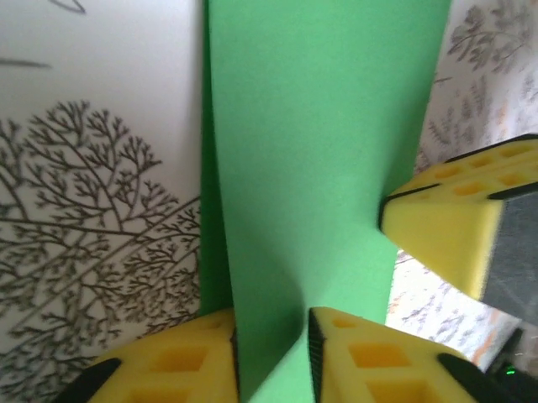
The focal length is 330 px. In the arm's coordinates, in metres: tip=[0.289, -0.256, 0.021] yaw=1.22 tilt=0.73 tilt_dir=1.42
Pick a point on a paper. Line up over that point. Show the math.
Paper: at (99, 75)
Spot straight below the gripper: (273, 318)
Gap right in the picture ≈ -0.035 m
Gap up in the picture ≈ 0.066 m
Picture right, in the arm's axes = (cos(yaw), sin(yaw)) = (cos(1.22), sin(1.22)) = (0.344, 0.939)
Picture up, in the arm's axes = (-sin(yaw), cos(yaw)) = (-0.939, 0.344)
Move = gap right * picture right + gap up * picture up = -0.035 * (0.344, 0.939) + 0.066 * (-0.939, 0.344) = (-0.074, -0.010) m
Goal = tip + move = (0.289, -0.256) + (-0.074, -0.010) = (0.215, -0.266) m
Length of the move = sqrt((-0.074)^2 + (-0.010)^2) = 0.075 m
Lined up to begin with (within 0.02 m)? 0.075 >= 0.02, so no
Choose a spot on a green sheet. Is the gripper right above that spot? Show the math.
Green sheet: at (322, 81)
Spot straight below the gripper: (273, 318)
Gap right in the picture ≈ 0.020 m
Gap up in the picture ≈ 0.065 m
Picture right, in the arm's axes = (cos(yaw), sin(yaw)) = (cos(1.22), sin(1.22)) = (0.344, 0.939)
Picture up, in the arm's axes = (-sin(yaw), cos(yaw)) = (-0.939, 0.344)
Move = gap right * picture right + gap up * picture up = 0.020 * (0.344, 0.939) + 0.065 * (-0.939, 0.344) = (-0.054, 0.041) m
Goal = tip + move = (0.289, -0.256) + (-0.054, 0.041) = (0.235, -0.215) m
Length of the move = sqrt((-0.054)^2 + 0.041^2) = 0.068 m
Lined up (within 0.02 m)? 0.068 >= 0.02, so no
